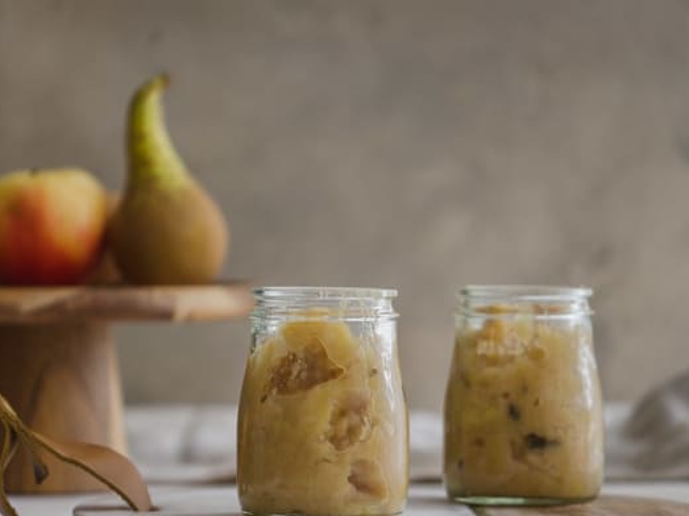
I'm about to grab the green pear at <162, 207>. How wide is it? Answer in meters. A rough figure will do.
Approx. 0.06m.
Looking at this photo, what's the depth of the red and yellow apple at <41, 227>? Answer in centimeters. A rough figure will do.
Approx. 134cm.
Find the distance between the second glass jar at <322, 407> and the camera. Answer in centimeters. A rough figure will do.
Approx. 103cm.
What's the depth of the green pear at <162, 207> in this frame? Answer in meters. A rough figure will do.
Approx. 1.35m.
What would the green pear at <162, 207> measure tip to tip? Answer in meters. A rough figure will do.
Approx. 0.12m.
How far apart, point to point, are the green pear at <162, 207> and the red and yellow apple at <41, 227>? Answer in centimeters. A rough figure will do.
Approx. 7cm.
